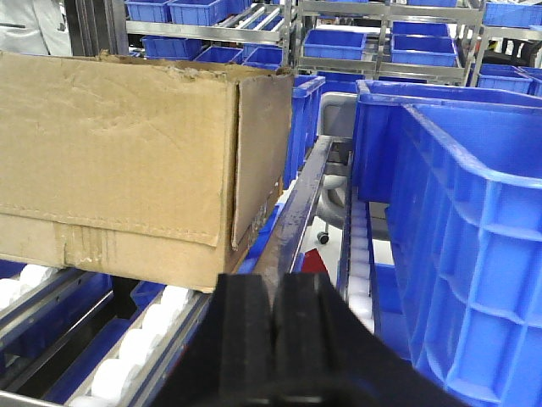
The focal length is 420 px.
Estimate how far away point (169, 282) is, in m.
0.393
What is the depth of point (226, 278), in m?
0.110
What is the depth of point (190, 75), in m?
0.324
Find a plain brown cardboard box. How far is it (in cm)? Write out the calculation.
Position in the image: (141, 167)
Endpoints: (131, 276), (147, 63)
Size in pixels = sqrt((147 - 131)^2 + (276 - 63)^2) = 214 px
Actual size ≈ 19.6 cm
Depth = focal length * actual size / size in pixels = 420 * 19.6 / 214 = 38.5 cm
